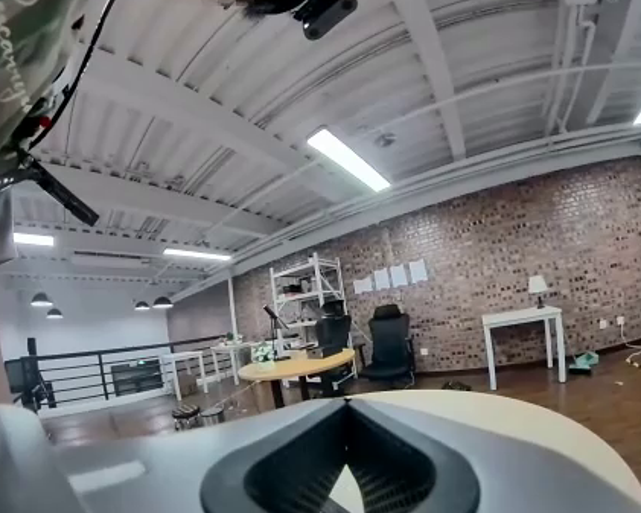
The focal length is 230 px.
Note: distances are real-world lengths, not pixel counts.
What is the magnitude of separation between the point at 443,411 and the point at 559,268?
273.7cm

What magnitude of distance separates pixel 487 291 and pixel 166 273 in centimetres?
655.0

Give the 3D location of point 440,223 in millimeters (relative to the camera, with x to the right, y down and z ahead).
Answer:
(1585, -482, 2804)

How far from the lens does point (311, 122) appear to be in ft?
7.20

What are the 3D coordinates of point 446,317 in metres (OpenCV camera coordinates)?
(1.614, 0.758, 2.578)

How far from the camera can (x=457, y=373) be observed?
7.746 ft

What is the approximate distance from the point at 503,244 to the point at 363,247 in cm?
195.8

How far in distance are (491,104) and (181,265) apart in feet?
20.77

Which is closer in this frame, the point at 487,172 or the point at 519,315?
the point at 519,315

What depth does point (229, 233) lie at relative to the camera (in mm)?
4371

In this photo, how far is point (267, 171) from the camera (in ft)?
9.47

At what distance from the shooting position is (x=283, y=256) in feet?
14.57

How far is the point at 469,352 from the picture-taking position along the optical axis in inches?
91.56

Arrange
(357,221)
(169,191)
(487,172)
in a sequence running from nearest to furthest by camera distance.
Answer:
(487,172), (169,191), (357,221)

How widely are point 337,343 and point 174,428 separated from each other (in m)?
2.22

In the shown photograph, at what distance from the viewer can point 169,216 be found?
282.1 centimetres

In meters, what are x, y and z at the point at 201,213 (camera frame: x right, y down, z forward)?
(-1.687, -0.628, 3.148)

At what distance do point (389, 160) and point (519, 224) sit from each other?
1.84m

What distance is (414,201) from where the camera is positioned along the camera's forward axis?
301.6 centimetres

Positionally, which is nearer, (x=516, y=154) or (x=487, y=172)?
(x=516, y=154)

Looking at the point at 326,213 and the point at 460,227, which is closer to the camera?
the point at 460,227

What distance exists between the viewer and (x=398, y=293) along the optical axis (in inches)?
119.68

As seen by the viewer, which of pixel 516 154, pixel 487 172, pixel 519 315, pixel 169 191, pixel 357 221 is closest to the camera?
pixel 519 315
